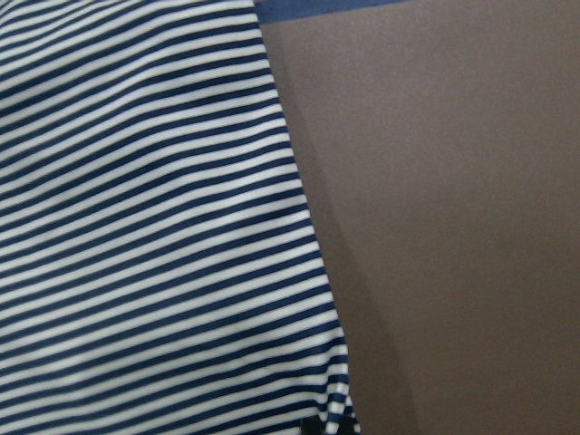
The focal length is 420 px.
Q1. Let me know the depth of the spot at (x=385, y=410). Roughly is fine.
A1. Around 16 centimeters.

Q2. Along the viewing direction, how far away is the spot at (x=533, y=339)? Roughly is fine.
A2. Around 16 centimeters.

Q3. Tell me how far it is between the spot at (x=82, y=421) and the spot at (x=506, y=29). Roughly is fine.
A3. Around 23 centimeters.

